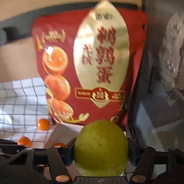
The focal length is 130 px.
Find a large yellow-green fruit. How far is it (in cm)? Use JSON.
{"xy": [101, 148], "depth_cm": 9.9}
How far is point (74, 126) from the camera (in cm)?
36.0
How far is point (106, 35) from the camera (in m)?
0.24
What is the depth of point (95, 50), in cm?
25.5
